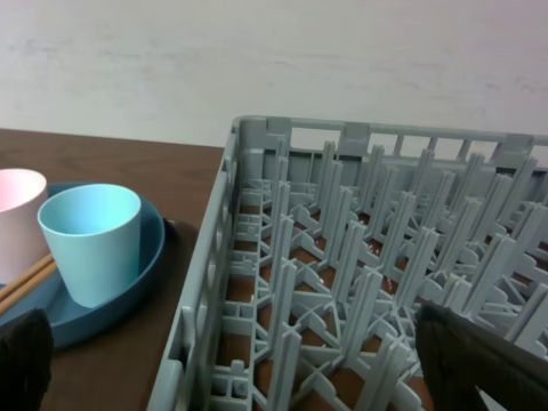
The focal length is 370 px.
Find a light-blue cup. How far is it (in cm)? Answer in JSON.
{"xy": [88, 217], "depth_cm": 31.4}
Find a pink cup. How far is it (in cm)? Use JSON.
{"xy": [5, 224], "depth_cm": 28.4}
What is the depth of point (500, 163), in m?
0.421
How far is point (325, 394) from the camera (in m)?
0.242
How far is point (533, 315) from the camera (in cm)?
27.0
